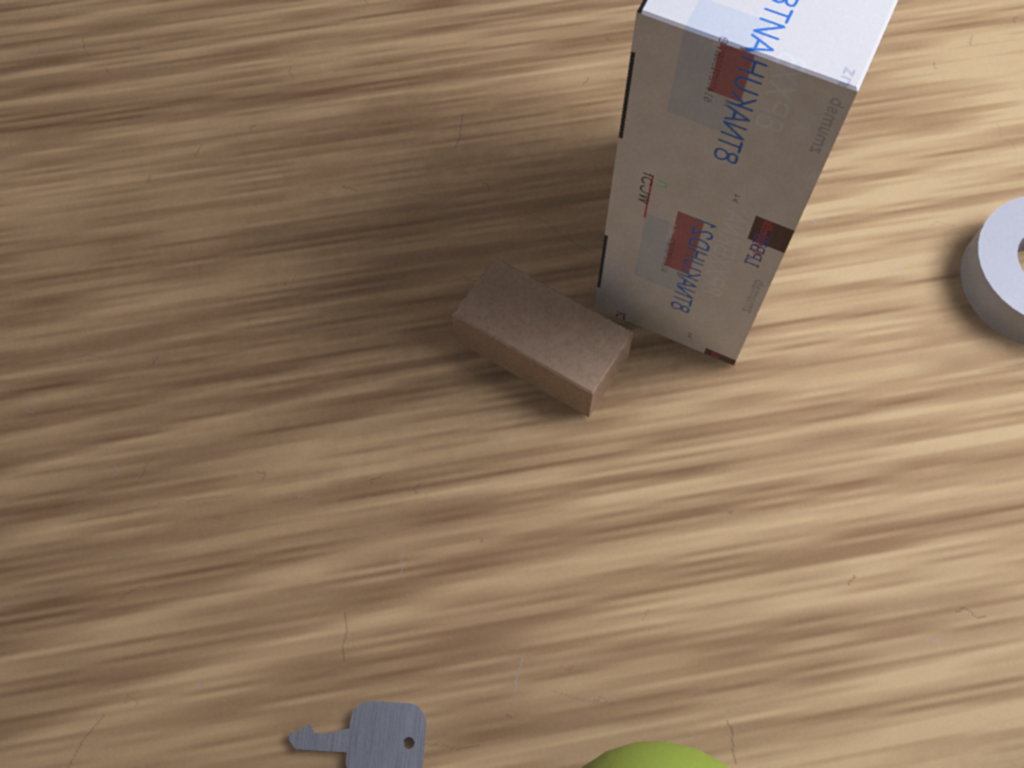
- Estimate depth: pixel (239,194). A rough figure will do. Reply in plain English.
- The camera is 469mm from pixel (239,194).
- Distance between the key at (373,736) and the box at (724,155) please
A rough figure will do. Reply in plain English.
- Looks like 233mm.
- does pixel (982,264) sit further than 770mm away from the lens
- No
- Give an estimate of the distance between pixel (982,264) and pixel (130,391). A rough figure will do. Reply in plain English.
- roughly 358mm
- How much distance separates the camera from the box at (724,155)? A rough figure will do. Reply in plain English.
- The box at (724,155) sits about 321mm away.
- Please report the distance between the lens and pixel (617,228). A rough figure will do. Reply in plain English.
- It's roughly 383mm from the lens.
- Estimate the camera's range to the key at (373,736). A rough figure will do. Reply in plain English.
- About 370mm.
